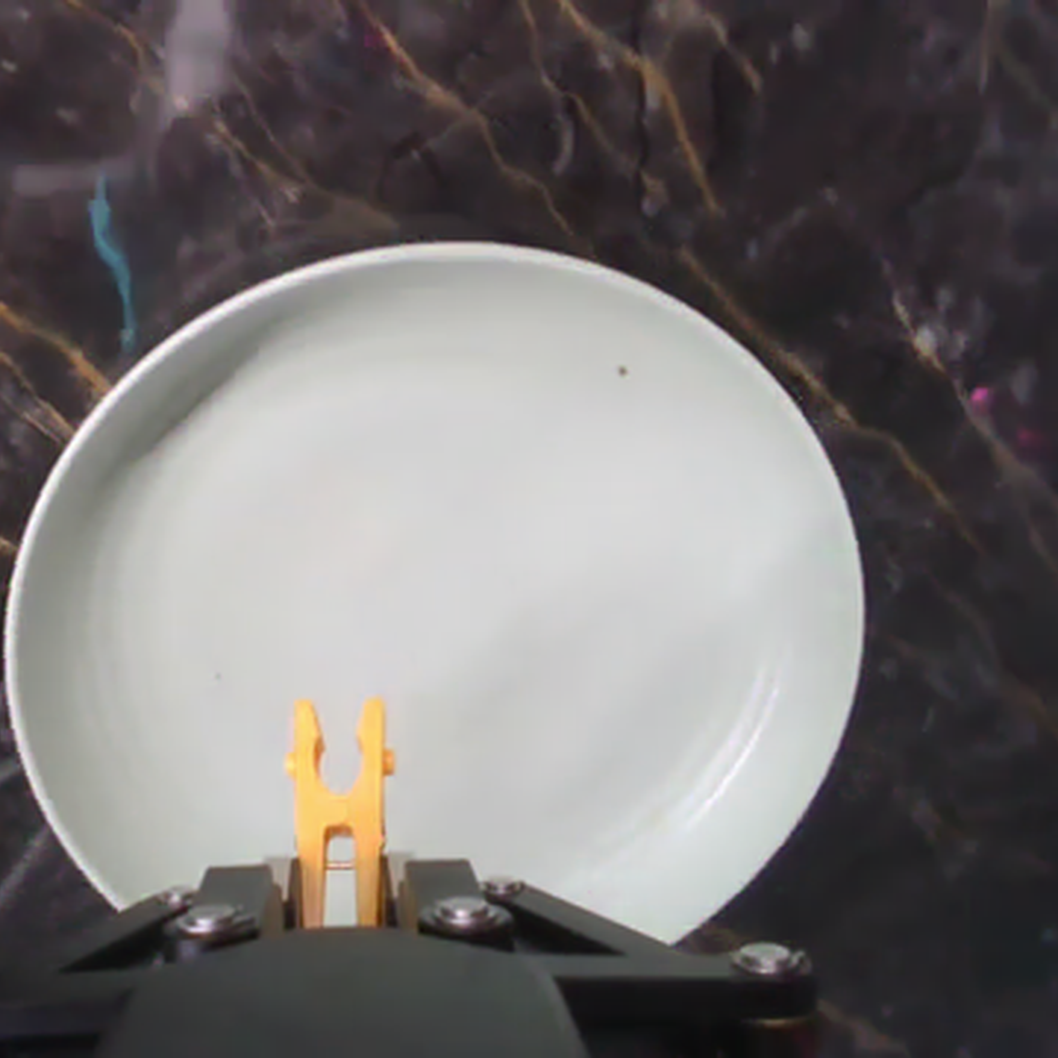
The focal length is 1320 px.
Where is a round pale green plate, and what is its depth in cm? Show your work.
Position in the image: (439, 468)
Edge pixels: (22, 556), (866, 610)
Span in pixels = sqrt((866 - 22)^2 + (610 - 556)^2) = 846 px
Actual span: about 19.1 cm
Distance from the camera = focal length * actual span / span in pixels = 1320 * 19.1 / 846 = 29.8 cm
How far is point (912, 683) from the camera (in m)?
0.347
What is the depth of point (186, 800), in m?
0.337
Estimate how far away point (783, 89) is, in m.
0.294
